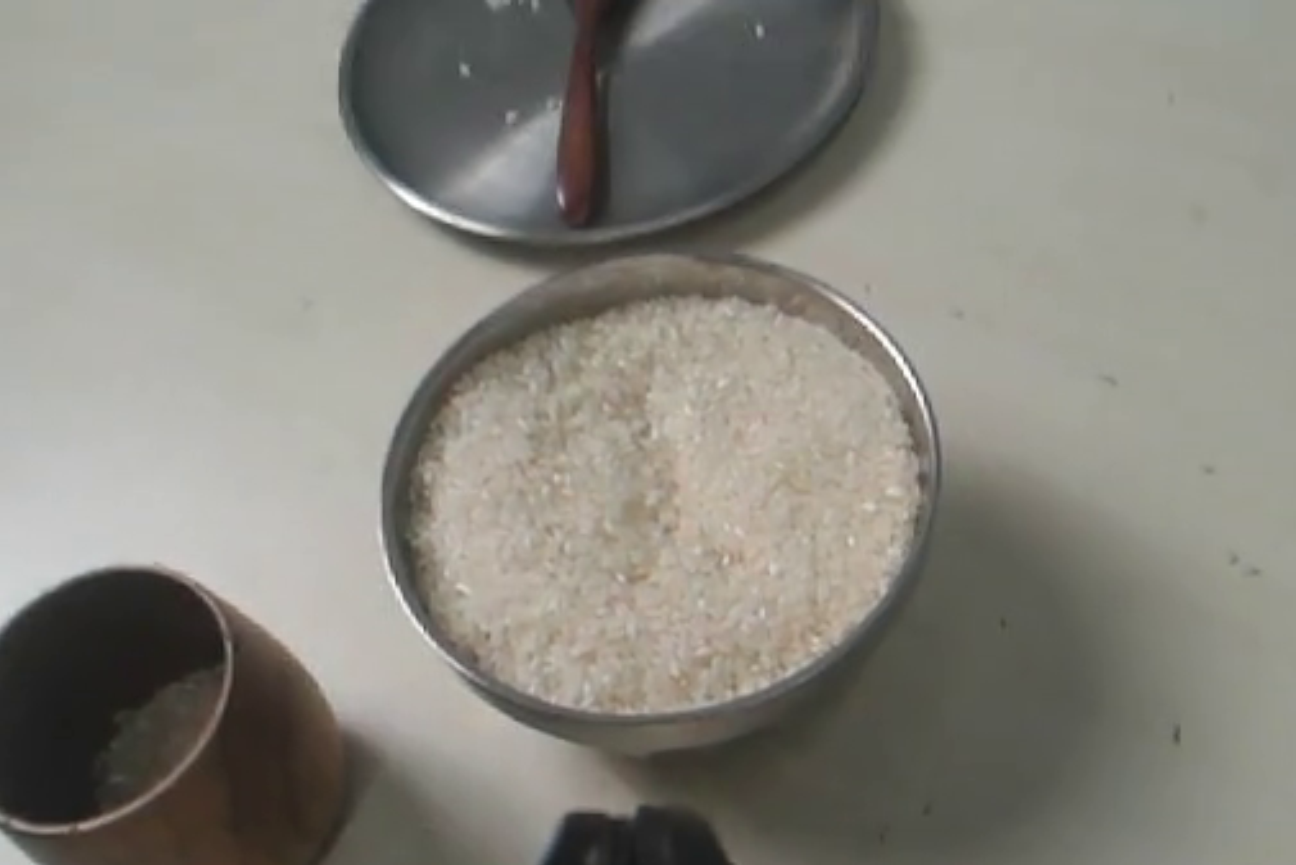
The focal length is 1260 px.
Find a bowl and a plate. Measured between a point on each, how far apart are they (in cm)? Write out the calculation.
Bowl: pixel (581, 293), depth ≈ 34.6 cm
Plate: pixel (730, 91), depth ≈ 45.7 cm
Difference across the image ≈ 10.8 cm
Depth difference = 45.7 - 34.6 = 11.1 cm
Distance = sqrt(difference across the image^2 + depth difference^2) = sqrt(10.8^2 + 11.1^2) = 15.5 cm
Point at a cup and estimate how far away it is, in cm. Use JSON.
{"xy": [239, 809], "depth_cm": 28.7}
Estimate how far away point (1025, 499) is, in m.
0.363
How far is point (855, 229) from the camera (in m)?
0.423
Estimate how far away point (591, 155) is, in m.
0.436
